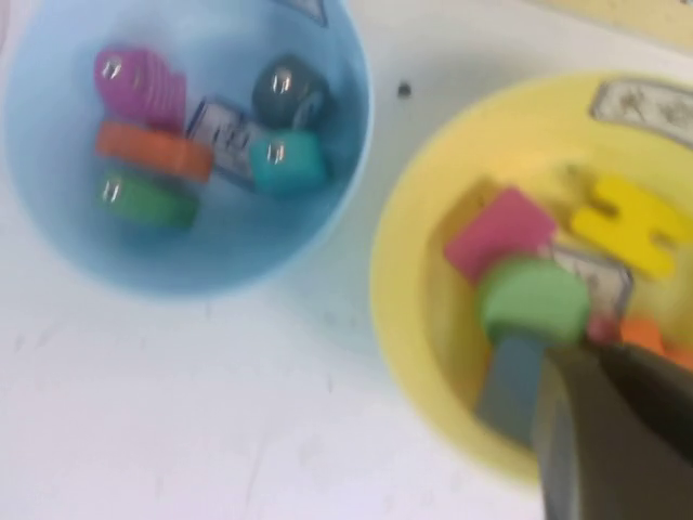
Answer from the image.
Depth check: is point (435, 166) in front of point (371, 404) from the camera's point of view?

Yes.

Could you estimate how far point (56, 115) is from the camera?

~0.227 meters.

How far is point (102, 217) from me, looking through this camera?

~0.232 meters.

